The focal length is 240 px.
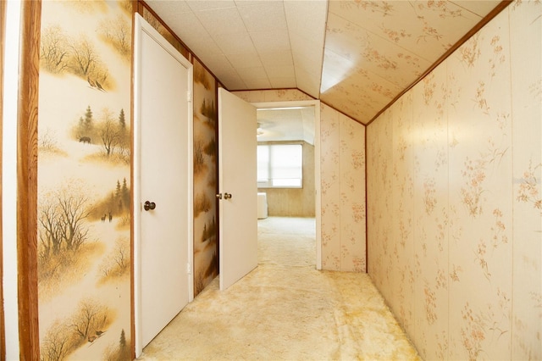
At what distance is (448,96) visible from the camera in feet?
3.50

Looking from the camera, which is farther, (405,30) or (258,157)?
(258,157)

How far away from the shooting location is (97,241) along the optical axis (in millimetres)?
1163

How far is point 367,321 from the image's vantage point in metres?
1.72

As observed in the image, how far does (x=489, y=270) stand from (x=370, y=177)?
1.73 m

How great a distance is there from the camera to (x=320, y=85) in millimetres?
2307

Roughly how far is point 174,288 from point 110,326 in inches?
22.4

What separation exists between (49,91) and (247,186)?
1.88 meters

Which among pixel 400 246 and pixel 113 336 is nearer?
pixel 113 336

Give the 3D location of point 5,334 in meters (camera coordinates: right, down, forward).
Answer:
(-0.93, 0.54, 0.85)

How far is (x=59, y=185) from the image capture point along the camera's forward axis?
3.23 ft

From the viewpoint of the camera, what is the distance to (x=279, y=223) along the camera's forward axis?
576 centimetres

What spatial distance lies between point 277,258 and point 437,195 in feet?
7.66

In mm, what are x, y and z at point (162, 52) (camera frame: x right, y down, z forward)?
(-742, -869, 1649)

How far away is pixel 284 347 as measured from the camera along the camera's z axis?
4.84 ft

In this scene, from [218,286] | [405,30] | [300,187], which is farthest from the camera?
[300,187]

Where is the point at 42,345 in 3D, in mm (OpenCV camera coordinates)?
(-863, 623, 915)

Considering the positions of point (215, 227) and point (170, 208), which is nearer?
point (170, 208)

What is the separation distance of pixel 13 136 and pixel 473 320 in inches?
70.4

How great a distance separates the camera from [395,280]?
177cm

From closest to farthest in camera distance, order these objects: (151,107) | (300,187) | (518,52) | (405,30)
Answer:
1. (518,52)
2. (405,30)
3. (151,107)
4. (300,187)

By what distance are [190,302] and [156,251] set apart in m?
0.70

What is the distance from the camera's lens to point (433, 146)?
121 centimetres
